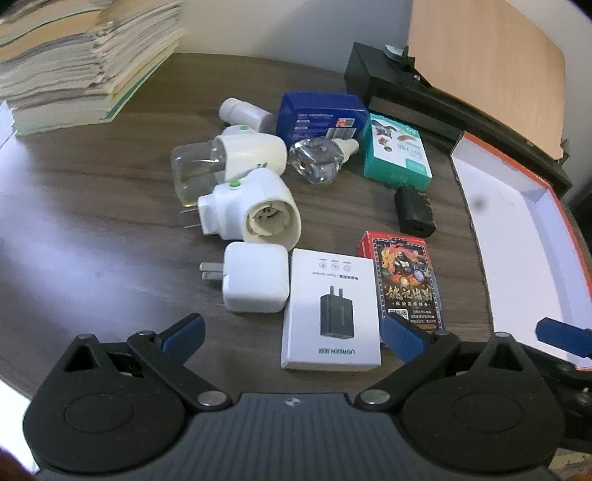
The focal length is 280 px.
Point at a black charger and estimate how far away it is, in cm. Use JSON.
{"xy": [414, 211], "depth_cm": 23.6}
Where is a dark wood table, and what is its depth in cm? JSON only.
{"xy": [92, 222], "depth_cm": 19.4}
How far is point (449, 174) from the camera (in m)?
0.326
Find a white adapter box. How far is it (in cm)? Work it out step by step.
Location: (331, 311)
Endpoints: (285, 308), (378, 313)
Span in the image = √((378 - 285)² + (313 - 308)²) = 93 px
Physical span ≈ 6.0 cm
Depth = focal length · physical span / span in the image = 280 · 6.0 / 93 = 18.1 cm
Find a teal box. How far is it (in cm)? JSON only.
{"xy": [397, 152], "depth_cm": 26.6}
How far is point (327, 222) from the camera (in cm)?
23.7
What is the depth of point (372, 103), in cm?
36.3
